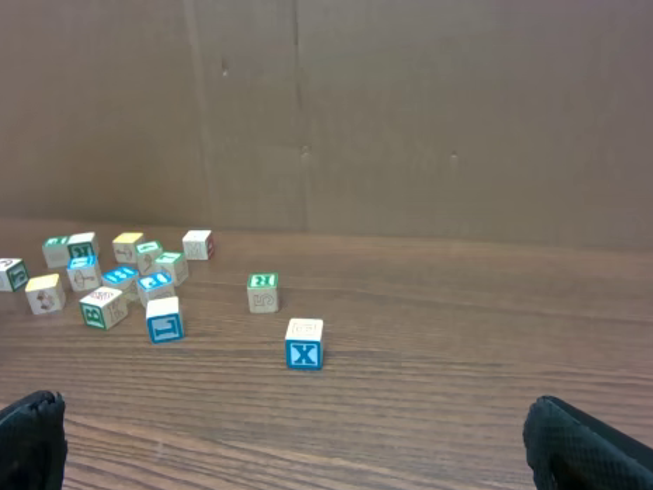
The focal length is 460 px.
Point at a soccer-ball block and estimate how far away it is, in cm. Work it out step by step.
Pixel: (304, 341)
Opposite edges: (304, 319), (304, 368)
Size in pixels = 368 − 319 = 49 px
True size ≈ 4.1 cm
Distance = focal length × true size ÷ size in pixels = 460 × 4.1 ÷ 49 = 38.5 cm
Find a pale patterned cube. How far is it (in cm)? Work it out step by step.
Pixel: (4, 273)
Opposite edges: (0, 258), (12, 291)
Size in pixels = √((12 − 0)² + (291 − 258)²) = 35 px
True size ≈ 4.2 cm
Distance = focal length × true size ÷ size in pixels = 460 × 4.2 ÷ 35 = 55.2 cm
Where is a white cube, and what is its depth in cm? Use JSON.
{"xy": [197, 239], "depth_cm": 57.7}
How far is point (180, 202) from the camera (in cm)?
69.5
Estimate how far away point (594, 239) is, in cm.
56.6
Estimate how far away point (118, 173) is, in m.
0.71
